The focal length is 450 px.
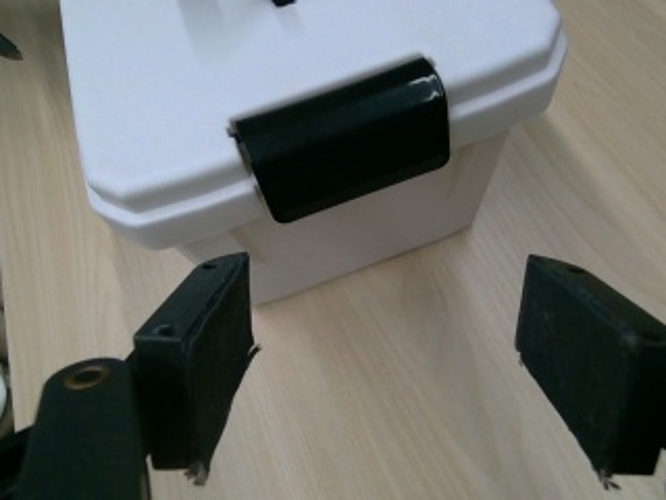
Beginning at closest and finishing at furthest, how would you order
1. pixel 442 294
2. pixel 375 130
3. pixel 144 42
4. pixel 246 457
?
pixel 375 130, pixel 144 42, pixel 246 457, pixel 442 294

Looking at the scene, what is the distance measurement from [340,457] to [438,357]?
0.07 metres

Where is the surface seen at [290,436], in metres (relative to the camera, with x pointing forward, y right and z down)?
(0.244, -0.023, 0.101)

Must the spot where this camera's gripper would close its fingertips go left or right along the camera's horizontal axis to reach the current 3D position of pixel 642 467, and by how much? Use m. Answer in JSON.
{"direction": "right", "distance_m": 0.039}

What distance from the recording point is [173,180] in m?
0.14

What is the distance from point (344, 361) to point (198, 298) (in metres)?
0.19

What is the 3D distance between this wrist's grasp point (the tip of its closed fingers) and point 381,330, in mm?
156

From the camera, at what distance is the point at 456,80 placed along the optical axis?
0.483ft

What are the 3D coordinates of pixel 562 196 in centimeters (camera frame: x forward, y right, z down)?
(28.2, 14.5, -3.3)

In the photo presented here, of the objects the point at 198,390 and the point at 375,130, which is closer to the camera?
the point at 198,390

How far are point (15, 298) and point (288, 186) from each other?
0.25 m

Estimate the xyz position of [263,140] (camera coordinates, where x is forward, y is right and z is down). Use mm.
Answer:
(145, -22, -35)

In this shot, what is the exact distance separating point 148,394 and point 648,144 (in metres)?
0.34

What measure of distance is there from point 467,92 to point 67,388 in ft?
0.46

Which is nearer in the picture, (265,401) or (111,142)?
(111,142)

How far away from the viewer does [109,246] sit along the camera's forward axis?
30.7 cm

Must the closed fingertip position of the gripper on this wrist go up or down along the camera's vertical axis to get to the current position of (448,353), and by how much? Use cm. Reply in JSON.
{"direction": "down", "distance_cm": 5.1}

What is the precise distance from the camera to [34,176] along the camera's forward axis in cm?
34.0

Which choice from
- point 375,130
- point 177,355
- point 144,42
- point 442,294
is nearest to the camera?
point 177,355

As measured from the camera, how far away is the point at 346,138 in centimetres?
14.6

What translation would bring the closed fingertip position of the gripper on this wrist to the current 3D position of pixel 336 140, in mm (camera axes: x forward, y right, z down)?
(34, -10, -42)

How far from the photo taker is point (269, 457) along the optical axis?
24.1 cm

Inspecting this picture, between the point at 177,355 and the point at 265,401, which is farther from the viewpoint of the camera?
the point at 265,401

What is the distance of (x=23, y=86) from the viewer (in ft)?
1.25

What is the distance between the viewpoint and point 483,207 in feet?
0.94

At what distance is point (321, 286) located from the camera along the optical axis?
277 millimetres

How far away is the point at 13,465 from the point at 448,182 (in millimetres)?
193
